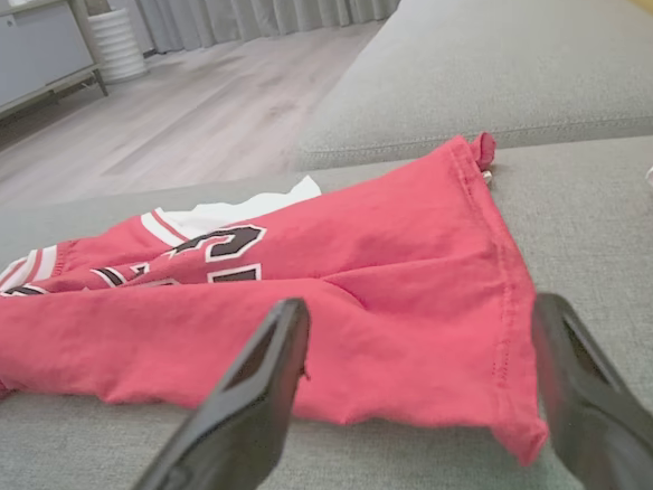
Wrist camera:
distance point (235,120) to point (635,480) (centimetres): 219
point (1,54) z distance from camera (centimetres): 251
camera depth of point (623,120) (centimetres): 55
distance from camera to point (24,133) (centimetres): 273
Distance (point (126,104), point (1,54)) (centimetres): 52
